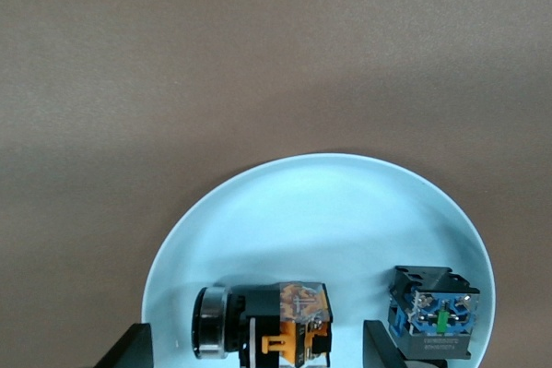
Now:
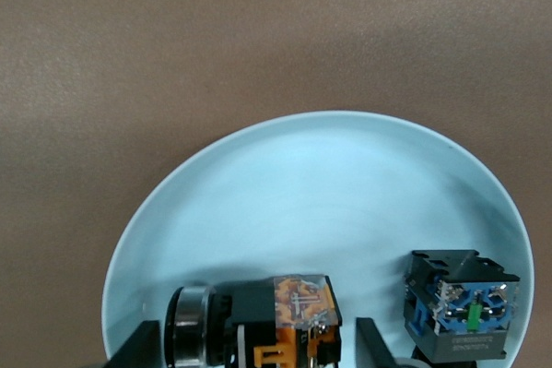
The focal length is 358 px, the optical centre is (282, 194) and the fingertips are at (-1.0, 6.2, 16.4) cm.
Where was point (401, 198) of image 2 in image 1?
[386, 222]
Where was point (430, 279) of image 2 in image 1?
[408, 289]
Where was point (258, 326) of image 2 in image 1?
[266, 319]
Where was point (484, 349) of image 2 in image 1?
[451, 349]
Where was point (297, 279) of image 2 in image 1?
[299, 285]
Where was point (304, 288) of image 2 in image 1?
[304, 292]
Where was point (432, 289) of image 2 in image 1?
[409, 297]
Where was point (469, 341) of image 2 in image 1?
[438, 342]
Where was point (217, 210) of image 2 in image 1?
[236, 228]
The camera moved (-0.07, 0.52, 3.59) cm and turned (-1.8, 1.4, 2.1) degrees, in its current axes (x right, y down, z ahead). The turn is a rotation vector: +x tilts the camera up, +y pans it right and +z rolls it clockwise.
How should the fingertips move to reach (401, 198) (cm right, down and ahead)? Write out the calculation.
In image 1: (386, 222)
Lens distortion: small
With the camera's turn undone = (386, 222) rotated by (1.8, -1.4, -2.1) degrees = (377, 207)
Parallax in x = 377 − 401 = -24 px
Pixels from centre = 377 − 282 = 95 px
Depth = (focal length × move right − pixels from centre × move ahead) / parallax = (358 × (-0.07) − 95 × 3.59) / (-24) = (-25.06 − 341.05) / (-24) = -366.11 / (-24) = 15.3 cm
Right of the camera = (x − centre x) × depth / focal length = (401 − 282) × 15.3 / 358 = 5.1 cm
Down from the camera = (y − centre y) × depth / focal length = (198 − 194) × 15.3 / 358 = 0.2 cm
Offset = (right, down, depth) − fingertips = (5.1, 0.2, 15.3) − (-1.0, 6.2, 16.4) = (6.1, -6.0, -1.1) cm
Between the fingers? no
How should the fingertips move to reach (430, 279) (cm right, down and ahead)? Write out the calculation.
In image 1: (408, 289)
Lens distortion: small
With the camera's turn undone = (408, 289) rotated by (1.8, -1.4, -2.1) degrees = (400, 272)
Parallax in x = 400 − 430 = -30 px
Pixels from centre = 400 − 282 = 118 px
Depth = (focal length × move right − pixels from centre × move ahead) / parallax = (358 × (-0.07) − 118 × 3.59) / (-30) = (-25.06 − 423.62) / (-30) = -448.68 / (-30) = 15.0 cm
Right of the camera = (x − centre x) × depth / focal length = (430 − 282) × 15.0 / 358 = 6.2 cm
Down from the camera = (y − centre y) × depth / focal length = (279 − 194) × 15.0 / 358 = 3.6 cm
Offset = (right, down, depth) − fingertips = (6.2, 3.6, 15.0) − (-1.0, 6.2, 16.4) = (7.2, -2.6, -1.4) cm
Between the fingers? no
